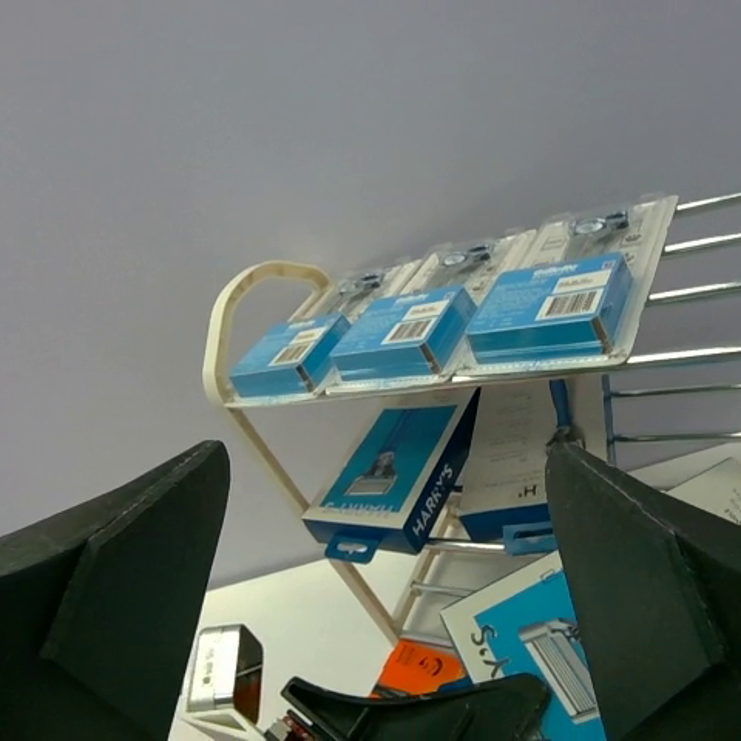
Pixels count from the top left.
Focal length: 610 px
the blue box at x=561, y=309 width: 3 inches
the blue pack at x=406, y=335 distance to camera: 15 inches
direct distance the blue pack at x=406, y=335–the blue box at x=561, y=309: 4 inches
